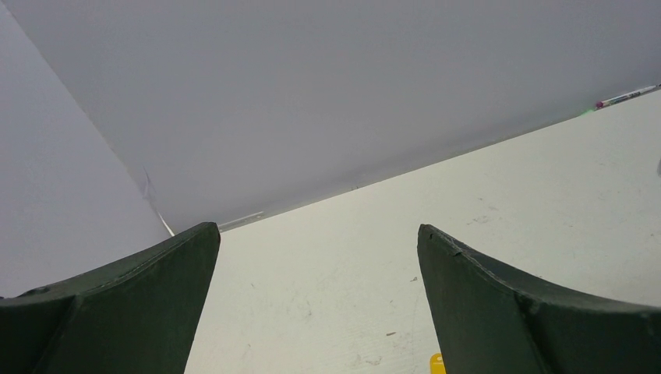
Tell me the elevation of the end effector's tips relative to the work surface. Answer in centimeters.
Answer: I'd estimate 30.2 cm.
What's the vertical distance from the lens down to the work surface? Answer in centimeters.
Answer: The camera is at 39.0 cm.
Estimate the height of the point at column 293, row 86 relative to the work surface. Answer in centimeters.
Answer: It's 24.2 cm up.
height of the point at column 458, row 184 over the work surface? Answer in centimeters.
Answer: It's 0.0 cm up.
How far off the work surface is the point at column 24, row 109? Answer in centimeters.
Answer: Its height is 36.6 cm.
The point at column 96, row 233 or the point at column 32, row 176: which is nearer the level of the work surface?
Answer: It's the point at column 96, row 233.
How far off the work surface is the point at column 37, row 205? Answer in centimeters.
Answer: It's 25.5 cm up.
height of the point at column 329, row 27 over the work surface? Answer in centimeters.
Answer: It's 32.1 cm up.
